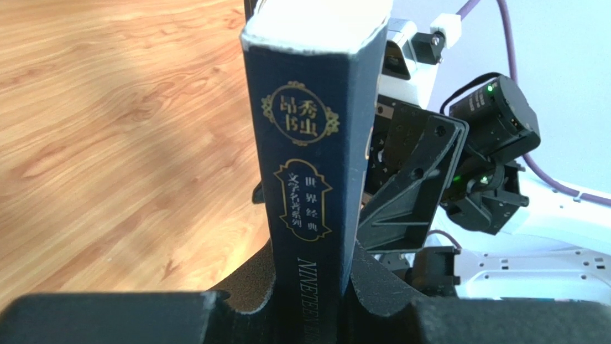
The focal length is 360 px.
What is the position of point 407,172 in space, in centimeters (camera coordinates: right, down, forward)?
(7.0, 0.0, 24.4)

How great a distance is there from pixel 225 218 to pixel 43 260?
0.632 ft

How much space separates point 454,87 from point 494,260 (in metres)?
0.35

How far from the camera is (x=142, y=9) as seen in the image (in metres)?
0.48

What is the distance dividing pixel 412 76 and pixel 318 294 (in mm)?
232

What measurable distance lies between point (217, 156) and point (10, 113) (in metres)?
0.22

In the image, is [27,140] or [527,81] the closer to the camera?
[27,140]

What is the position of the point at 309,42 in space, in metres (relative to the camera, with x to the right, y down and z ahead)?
(0.001, -0.017, 0.048)

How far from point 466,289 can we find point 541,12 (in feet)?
1.47

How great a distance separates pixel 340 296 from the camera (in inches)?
2.97

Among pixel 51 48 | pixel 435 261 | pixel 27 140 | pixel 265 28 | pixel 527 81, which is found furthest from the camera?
pixel 527 81

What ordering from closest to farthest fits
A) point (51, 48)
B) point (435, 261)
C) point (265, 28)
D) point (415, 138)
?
point (265, 28)
point (415, 138)
point (51, 48)
point (435, 261)

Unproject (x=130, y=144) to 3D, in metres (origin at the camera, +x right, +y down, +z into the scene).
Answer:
(-0.196, -0.031, 0.409)

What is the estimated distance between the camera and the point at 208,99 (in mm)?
508

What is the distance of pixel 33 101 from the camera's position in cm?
35.8

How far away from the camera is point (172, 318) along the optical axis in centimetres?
3.2

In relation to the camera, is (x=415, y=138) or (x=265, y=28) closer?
(x=265, y=28)

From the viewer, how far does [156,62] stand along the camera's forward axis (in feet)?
1.54

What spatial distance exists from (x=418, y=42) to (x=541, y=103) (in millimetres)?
486

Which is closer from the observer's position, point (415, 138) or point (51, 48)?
point (415, 138)

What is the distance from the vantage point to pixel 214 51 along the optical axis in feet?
1.80

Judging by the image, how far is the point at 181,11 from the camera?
0.53m

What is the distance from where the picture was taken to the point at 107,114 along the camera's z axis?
403 millimetres
